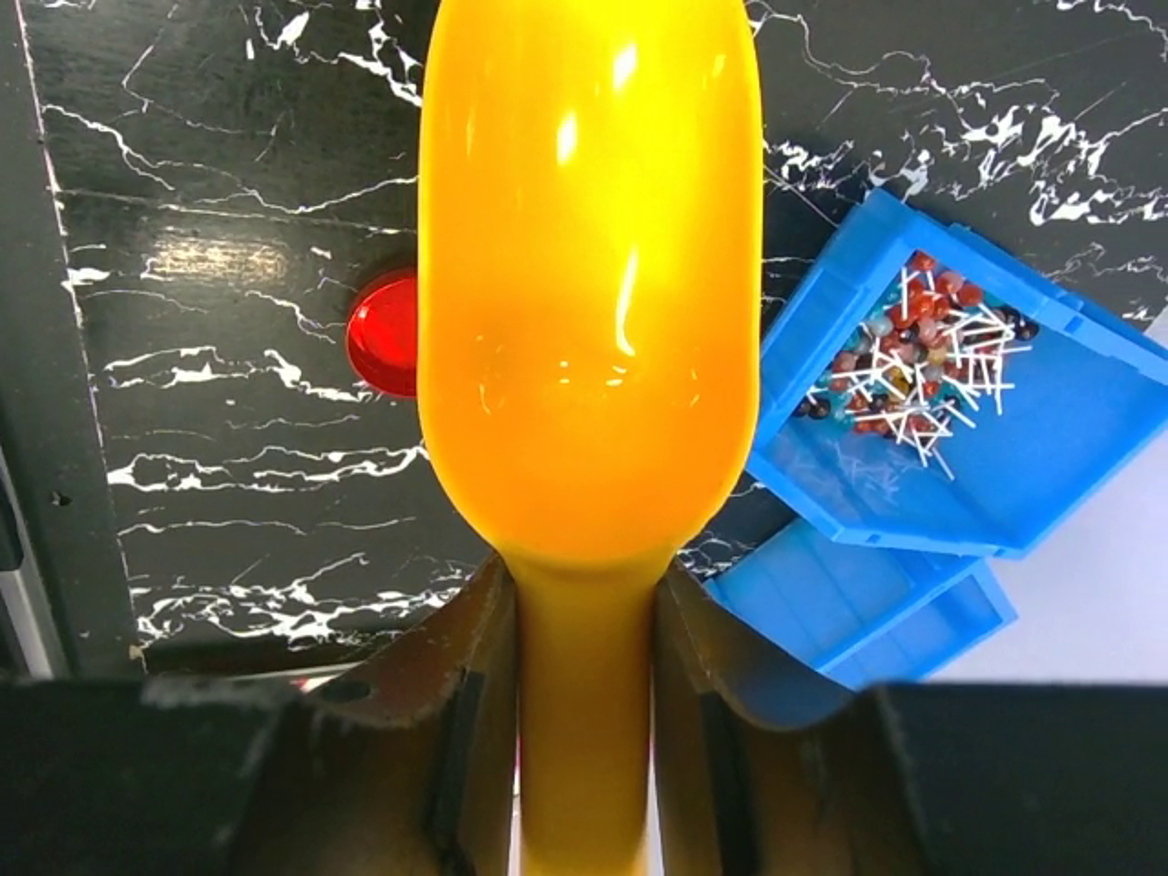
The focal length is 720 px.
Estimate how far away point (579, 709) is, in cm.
11.6
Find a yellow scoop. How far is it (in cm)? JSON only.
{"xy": [590, 238], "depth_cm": 10.6}
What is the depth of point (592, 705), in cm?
11.6
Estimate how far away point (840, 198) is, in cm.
37.0
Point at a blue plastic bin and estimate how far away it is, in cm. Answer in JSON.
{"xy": [1088, 402], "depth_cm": 45.2}
